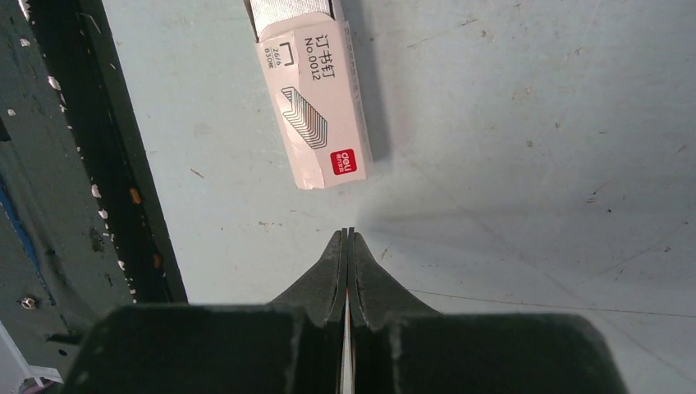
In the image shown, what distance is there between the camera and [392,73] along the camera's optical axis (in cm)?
12.9

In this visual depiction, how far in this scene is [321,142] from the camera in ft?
0.405

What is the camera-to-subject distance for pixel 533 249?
0.489 feet

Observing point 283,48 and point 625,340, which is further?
point 625,340

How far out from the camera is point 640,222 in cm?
13.5

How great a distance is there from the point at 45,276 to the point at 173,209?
0.371 ft

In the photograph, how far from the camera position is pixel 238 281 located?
19.1 cm

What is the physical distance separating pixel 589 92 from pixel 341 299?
10.9cm

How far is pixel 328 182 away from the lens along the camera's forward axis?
0.129 metres

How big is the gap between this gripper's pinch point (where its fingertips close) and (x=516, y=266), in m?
0.075

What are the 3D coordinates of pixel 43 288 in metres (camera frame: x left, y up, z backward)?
(0.192, -0.057, -0.219)

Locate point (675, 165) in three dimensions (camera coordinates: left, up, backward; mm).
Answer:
(-115, 11, -124)

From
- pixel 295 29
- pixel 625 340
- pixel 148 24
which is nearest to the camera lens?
pixel 295 29

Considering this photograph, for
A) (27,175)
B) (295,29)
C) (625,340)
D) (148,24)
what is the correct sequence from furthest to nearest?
(27,175) > (625,340) > (148,24) > (295,29)

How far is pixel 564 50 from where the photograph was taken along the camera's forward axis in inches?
4.53

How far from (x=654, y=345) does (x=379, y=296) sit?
159mm

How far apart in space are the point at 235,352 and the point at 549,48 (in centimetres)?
13.0

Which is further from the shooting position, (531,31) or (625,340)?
(625,340)

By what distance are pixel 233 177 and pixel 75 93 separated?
0.278 ft

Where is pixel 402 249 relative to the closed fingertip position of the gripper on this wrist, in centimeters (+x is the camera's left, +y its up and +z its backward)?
(-2.5, -0.7, -1.2)

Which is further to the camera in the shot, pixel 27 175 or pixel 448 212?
pixel 27 175

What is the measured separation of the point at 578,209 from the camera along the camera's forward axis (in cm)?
13.8

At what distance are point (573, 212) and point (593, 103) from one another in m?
0.043

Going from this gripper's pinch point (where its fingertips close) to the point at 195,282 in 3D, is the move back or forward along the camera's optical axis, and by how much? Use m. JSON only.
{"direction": "forward", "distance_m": 0.049}

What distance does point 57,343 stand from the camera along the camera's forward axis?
242 mm

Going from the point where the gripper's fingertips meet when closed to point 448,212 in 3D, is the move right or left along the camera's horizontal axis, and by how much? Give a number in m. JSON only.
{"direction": "right", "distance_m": 0.043}

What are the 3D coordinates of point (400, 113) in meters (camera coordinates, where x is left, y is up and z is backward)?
(-0.019, 0.032, -0.135)
